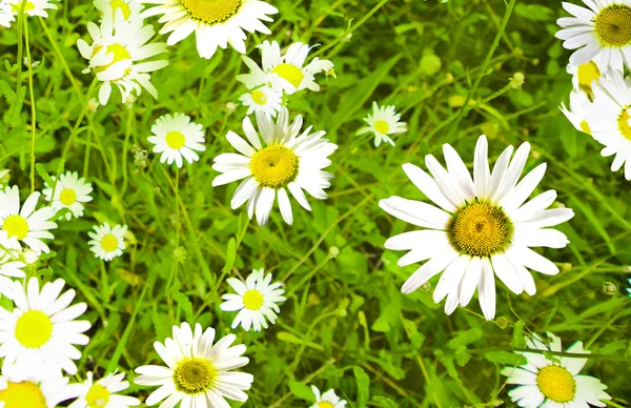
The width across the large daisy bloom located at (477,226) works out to 0.05 metres.
